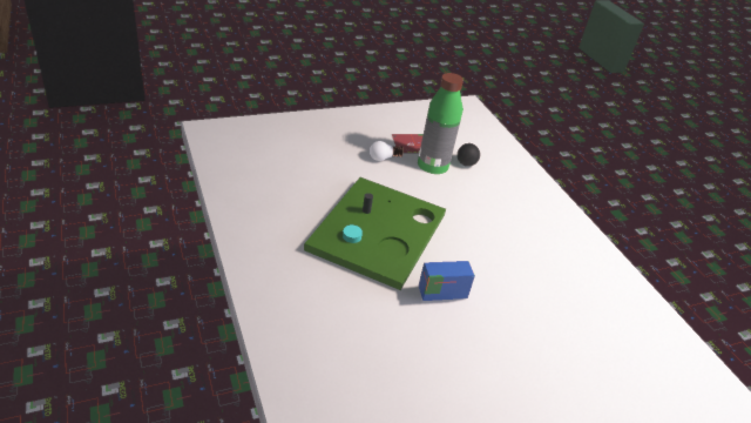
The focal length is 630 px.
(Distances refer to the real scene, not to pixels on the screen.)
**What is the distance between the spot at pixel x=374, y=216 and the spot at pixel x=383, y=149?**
~14.4 cm

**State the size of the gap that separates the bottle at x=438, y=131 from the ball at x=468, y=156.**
~1.1 cm

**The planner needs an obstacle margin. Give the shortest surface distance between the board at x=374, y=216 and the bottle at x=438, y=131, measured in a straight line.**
~8.2 cm

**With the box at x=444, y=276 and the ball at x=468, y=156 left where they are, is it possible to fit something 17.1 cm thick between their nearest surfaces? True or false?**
true

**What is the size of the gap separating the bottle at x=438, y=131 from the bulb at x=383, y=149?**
~2.5 cm

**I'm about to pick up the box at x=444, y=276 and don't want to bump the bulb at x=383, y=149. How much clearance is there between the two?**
~25.2 cm

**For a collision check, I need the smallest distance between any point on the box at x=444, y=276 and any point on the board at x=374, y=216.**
~1.6 cm

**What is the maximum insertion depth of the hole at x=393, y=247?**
~0.4 cm

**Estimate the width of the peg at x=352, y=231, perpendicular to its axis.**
~2.4 cm

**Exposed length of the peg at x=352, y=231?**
~0.9 cm

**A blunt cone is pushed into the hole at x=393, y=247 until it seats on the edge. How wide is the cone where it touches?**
~4.0 cm

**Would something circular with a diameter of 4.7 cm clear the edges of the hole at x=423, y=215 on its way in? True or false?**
false

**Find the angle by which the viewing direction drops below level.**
~39°

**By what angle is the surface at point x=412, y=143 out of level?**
~0°

